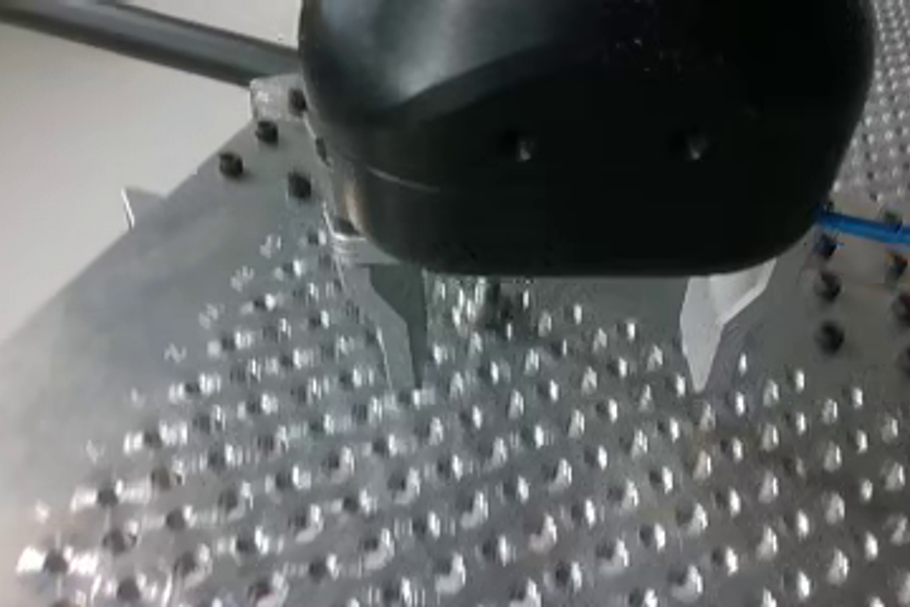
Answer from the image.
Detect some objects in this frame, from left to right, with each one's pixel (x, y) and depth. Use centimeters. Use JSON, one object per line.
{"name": "black screw", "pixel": [231, 165], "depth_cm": 31.0}
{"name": "black screw", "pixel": [266, 130], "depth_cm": 33.1}
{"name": "black screw", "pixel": [299, 185], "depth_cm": 30.6}
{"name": "black screw", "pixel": [825, 246], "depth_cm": 32.6}
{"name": "black screw", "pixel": [827, 287], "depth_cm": 30.2}
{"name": "black screw", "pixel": [830, 337], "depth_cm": 28.0}
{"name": "black screw", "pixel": [898, 264], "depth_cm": 32.2}

